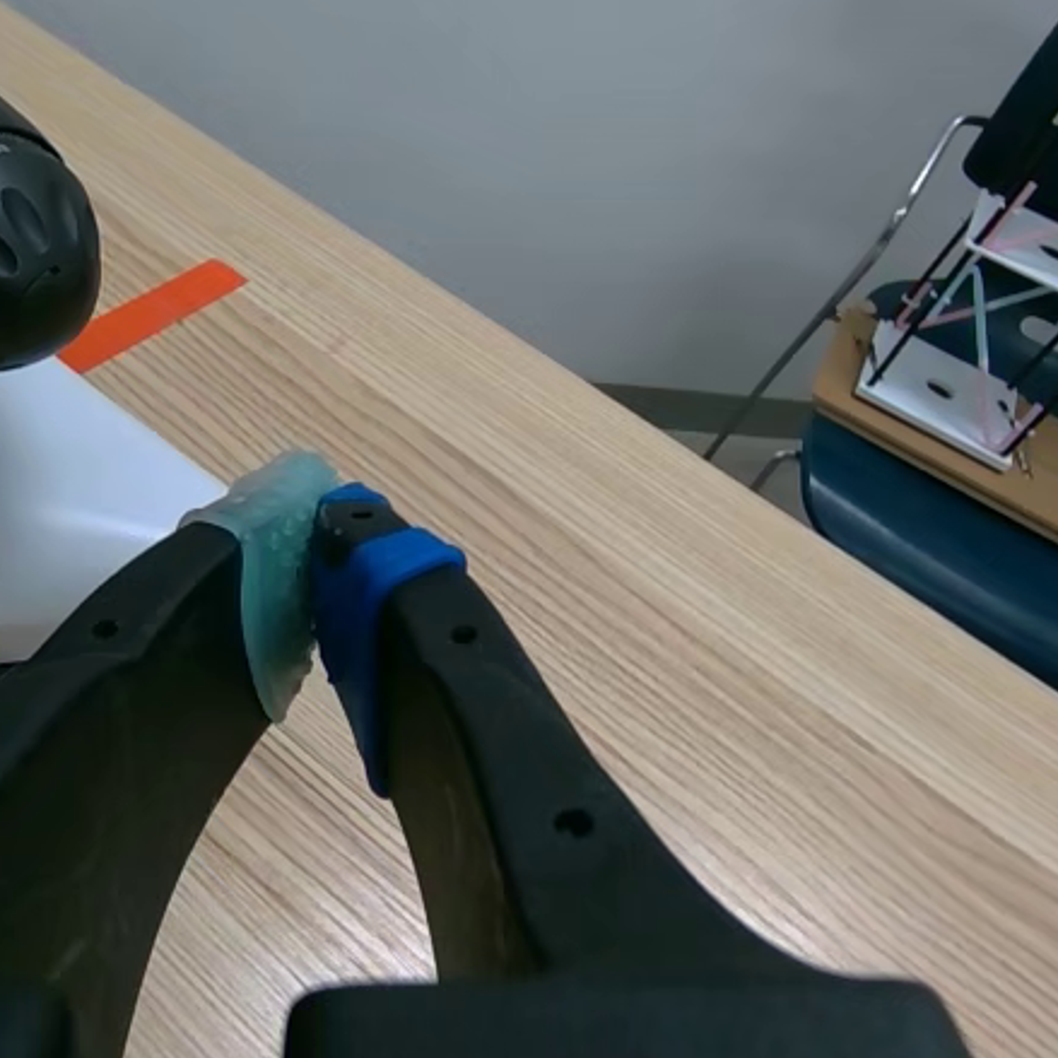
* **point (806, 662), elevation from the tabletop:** 0 in
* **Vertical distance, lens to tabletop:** 10 in
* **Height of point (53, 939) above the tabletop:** 6 in
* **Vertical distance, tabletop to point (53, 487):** 2 in
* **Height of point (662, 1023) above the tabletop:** 8 in
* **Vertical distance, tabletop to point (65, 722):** 7 in
